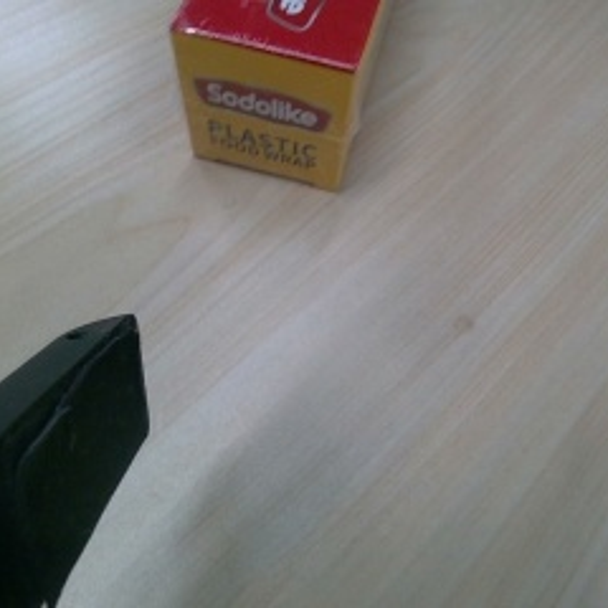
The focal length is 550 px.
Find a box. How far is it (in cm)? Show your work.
Position in the image: (274, 57)
Endpoints: (175, 49), (361, 95)
Apparent size = √((361 - 175)² + (95 - 49)²) = 192 px
Actual size ≈ 5.3 cm
Distance = focal length · actual size / apparent size = 550 · 5.3 / 192 = 15.2 cm
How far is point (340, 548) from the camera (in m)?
0.140
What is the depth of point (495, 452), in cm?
15.4
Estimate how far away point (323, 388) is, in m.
0.157
